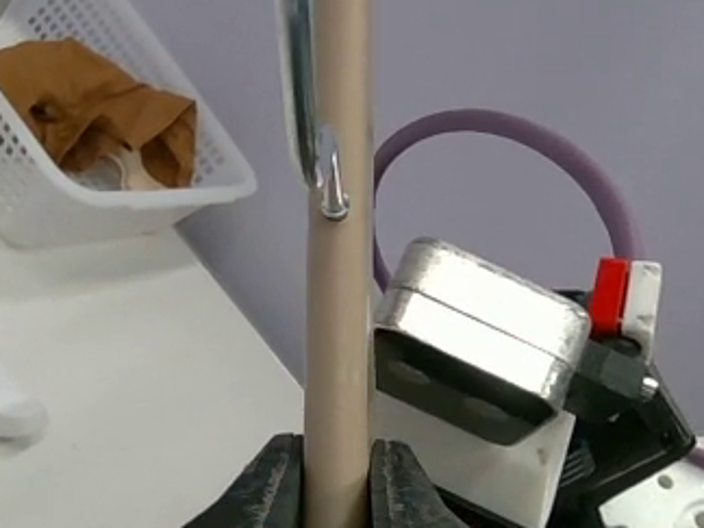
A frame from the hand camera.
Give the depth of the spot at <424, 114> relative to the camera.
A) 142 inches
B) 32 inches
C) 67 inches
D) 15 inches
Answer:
B)
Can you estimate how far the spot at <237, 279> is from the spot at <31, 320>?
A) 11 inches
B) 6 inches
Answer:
A)
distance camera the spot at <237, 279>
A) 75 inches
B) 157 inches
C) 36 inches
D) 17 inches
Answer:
C)
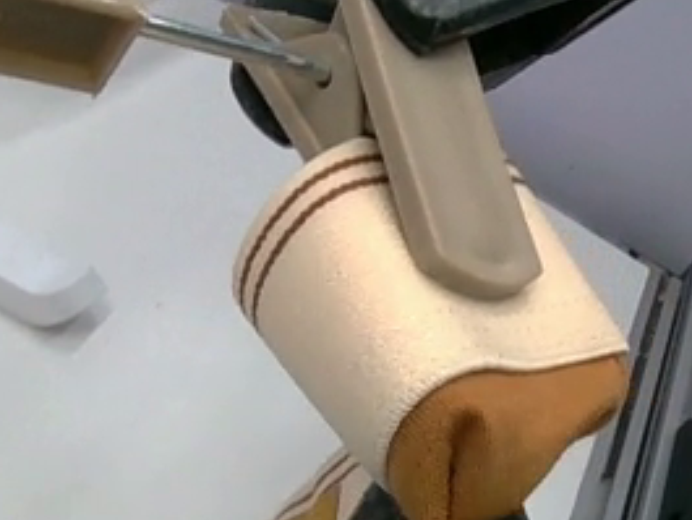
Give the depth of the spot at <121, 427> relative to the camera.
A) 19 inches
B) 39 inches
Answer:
A)
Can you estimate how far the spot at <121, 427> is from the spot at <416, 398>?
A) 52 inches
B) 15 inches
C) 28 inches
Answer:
B)
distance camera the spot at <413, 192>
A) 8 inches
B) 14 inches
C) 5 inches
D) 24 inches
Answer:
C)
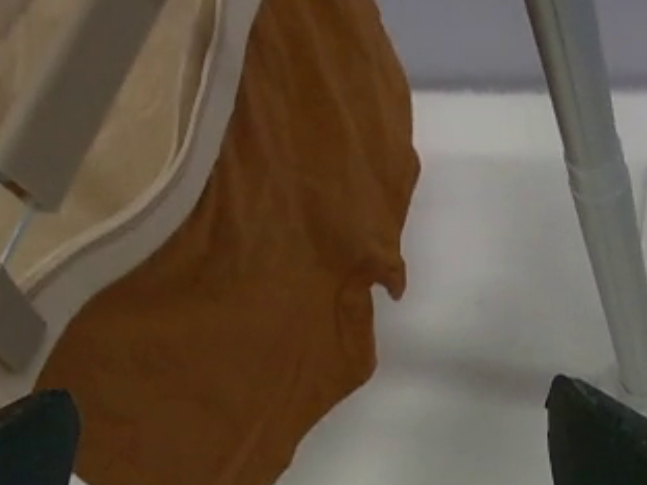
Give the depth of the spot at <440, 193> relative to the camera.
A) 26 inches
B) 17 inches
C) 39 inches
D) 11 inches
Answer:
A)
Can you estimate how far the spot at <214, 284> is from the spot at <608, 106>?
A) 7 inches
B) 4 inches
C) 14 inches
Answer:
A)
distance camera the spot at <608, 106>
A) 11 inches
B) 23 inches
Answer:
A)
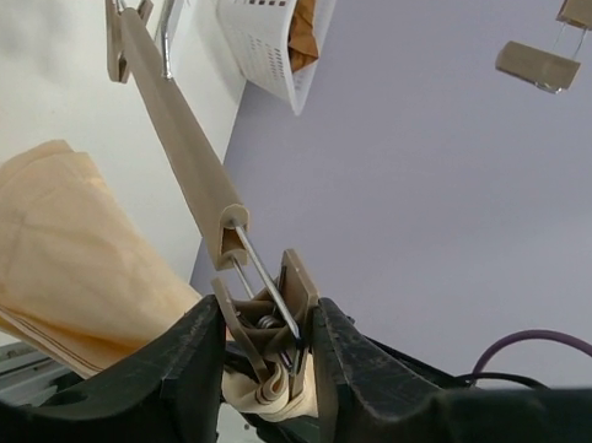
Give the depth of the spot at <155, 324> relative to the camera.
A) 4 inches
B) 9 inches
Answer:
B)
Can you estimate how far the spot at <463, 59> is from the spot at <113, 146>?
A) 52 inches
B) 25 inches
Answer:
B)
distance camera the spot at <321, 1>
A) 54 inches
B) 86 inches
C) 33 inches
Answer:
C)
